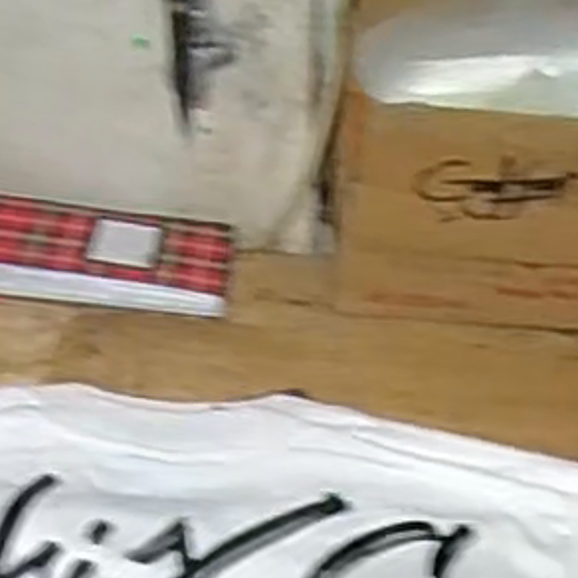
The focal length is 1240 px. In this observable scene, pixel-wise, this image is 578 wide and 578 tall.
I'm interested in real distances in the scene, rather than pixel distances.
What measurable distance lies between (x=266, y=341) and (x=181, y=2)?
0.837ft

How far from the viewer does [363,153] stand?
0.87 m

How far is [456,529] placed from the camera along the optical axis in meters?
0.77

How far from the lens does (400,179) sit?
2.873 feet

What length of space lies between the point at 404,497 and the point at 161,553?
0.528 feet

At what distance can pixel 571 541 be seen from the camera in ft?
2.50

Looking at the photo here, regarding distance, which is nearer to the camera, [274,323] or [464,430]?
[464,430]

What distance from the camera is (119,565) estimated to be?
0.71 m

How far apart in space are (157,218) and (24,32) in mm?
184

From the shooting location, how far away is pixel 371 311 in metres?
0.95

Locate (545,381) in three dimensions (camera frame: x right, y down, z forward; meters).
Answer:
(0.184, 0.066, 0.898)

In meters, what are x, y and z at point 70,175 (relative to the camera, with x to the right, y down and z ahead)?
(-0.177, -0.092, 0.991)

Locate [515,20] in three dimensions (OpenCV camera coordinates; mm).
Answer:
(196, -232, 1065)

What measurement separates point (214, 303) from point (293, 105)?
0.533 ft

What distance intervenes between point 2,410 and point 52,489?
7.1 cm

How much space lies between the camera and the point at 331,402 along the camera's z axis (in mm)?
853

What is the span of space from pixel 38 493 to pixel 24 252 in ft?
0.79

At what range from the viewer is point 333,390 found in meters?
0.88

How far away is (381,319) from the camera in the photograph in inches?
37.45

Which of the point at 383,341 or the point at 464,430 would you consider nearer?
the point at 464,430
